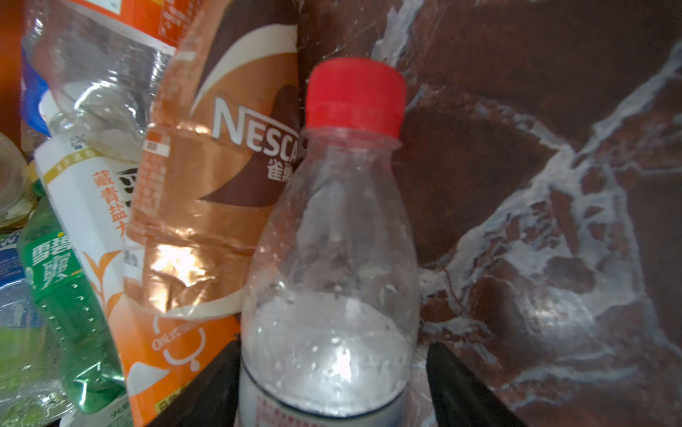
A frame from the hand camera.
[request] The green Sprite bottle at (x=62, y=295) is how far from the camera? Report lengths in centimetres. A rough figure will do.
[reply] 14 centimetres.
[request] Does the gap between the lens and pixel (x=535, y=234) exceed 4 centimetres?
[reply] Yes.
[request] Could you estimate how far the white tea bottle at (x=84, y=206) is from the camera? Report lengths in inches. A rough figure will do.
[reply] 5 inches.
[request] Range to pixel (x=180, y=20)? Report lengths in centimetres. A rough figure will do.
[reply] 11 centimetres.
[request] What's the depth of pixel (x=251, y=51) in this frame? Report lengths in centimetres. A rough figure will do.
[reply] 8 centimetres.
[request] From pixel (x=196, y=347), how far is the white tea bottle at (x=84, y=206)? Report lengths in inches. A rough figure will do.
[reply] 3 inches.
